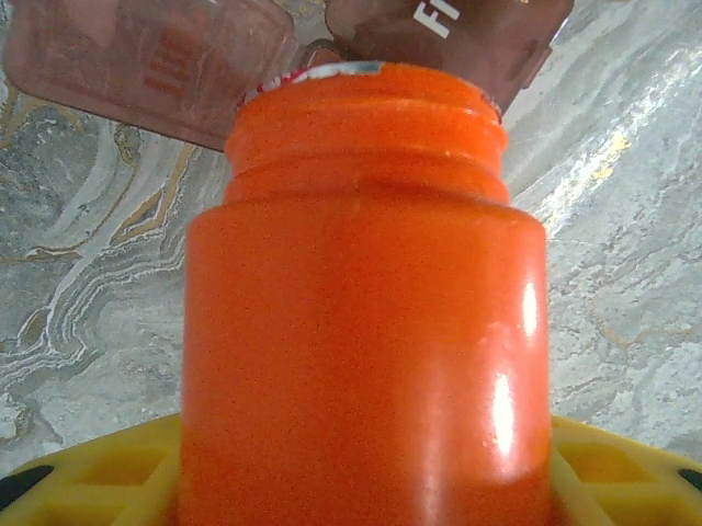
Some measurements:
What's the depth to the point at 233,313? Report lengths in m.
0.055 metres
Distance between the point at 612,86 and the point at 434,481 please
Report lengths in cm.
9.8 centimetres
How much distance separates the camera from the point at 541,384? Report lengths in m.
0.061 metres
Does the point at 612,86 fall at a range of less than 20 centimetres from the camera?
Yes
